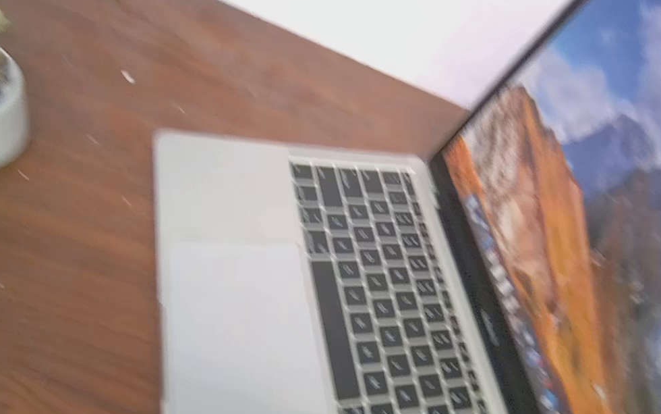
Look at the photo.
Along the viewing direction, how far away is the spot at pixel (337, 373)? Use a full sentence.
Looking through the camera, the spot at pixel (337, 373) is about 27.7 cm away.

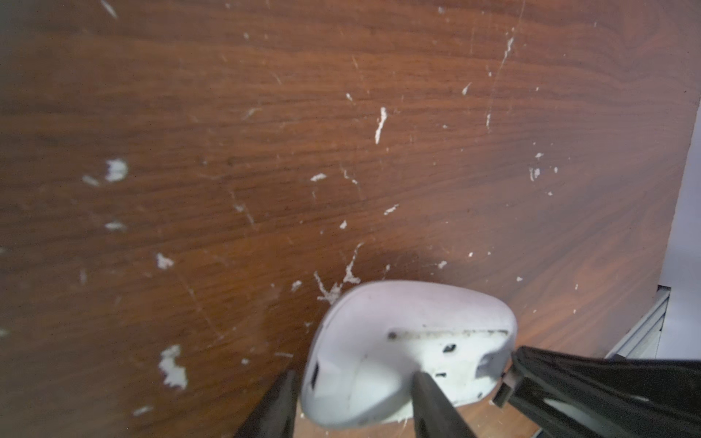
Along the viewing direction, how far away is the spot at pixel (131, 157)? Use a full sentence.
Looking through the camera, the spot at pixel (131, 157) is about 6.5 cm away.

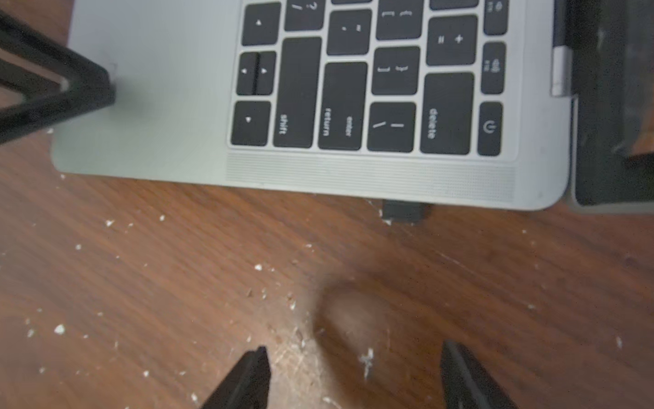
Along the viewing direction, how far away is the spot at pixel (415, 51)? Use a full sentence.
Looking through the camera, the spot at pixel (415, 51) is about 10.4 cm away.

